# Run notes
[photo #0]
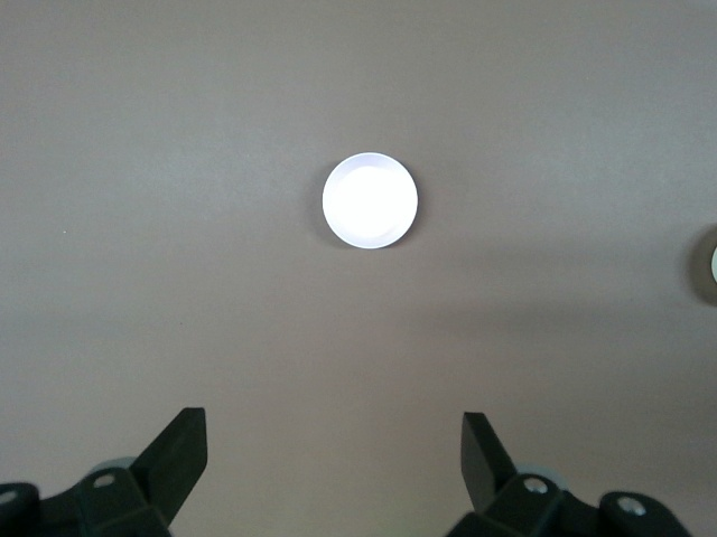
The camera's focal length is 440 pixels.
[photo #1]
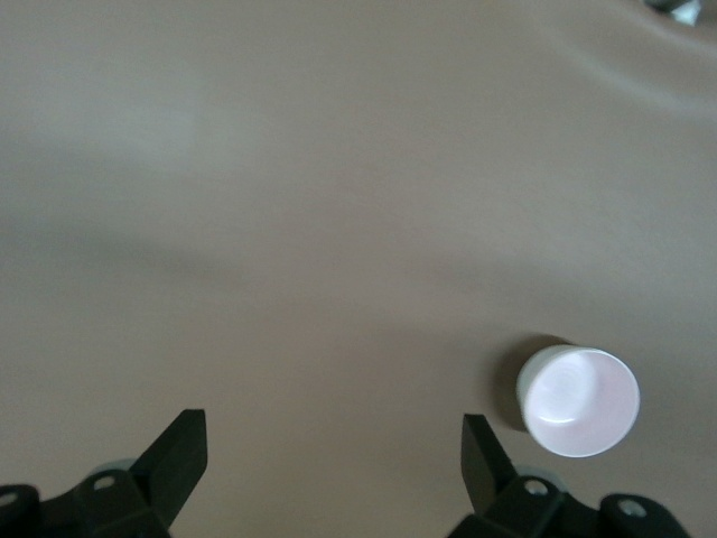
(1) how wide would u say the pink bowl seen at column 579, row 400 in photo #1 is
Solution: Approx. 0.131 m
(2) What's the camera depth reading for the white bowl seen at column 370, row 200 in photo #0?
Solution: Approx. 0.585 m
